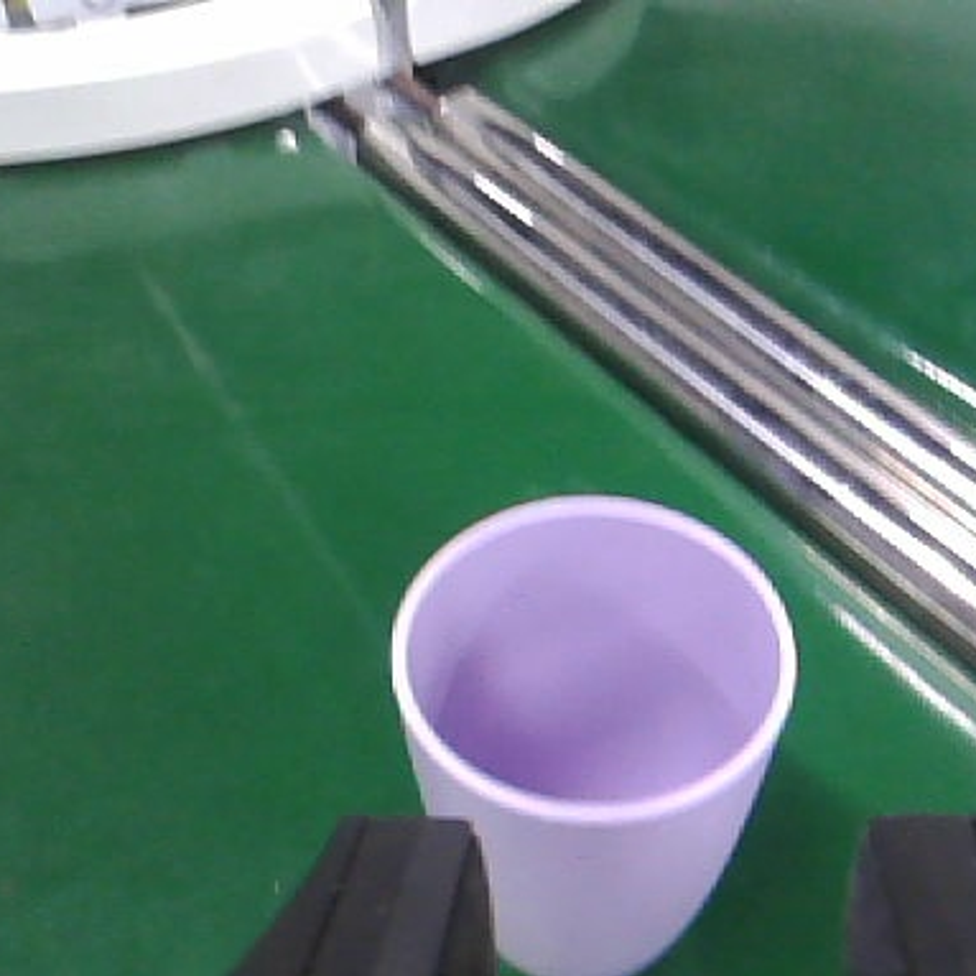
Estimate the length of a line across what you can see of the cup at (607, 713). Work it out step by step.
Real span ~ 9.9 cm
Opposite edges: (502, 513), (705, 899)
Apparent span = sqrt((705 - 502)**2 + (899 - 513)**2) = 436 px
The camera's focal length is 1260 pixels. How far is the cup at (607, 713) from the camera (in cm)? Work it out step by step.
Depth = focal length * real span / apparent span = 1260 * 9.9 / 436 = 28.6 cm
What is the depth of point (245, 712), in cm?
36.8
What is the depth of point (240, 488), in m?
0.430
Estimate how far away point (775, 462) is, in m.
0.446
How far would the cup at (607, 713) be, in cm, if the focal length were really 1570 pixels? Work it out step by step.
Depth = focal length * real span / apparent span = 1570 * 9.9 / 436 = 35.6 cm
